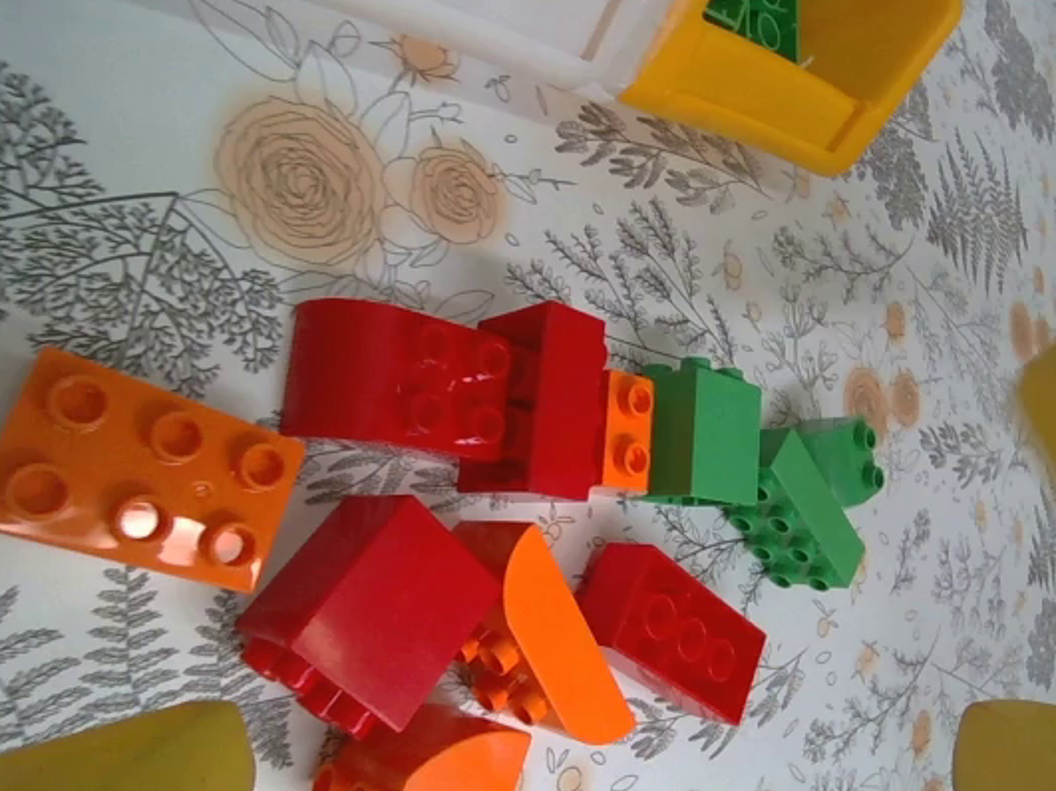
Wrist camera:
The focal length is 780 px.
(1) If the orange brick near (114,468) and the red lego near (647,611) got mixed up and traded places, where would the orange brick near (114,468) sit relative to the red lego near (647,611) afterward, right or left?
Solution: right
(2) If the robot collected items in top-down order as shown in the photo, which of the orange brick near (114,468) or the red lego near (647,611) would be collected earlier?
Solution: the orange brick
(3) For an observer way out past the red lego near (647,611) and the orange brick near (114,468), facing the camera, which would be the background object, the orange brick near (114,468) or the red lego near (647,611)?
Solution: the orange brick
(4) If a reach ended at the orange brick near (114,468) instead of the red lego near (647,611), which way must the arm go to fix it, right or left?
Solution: right
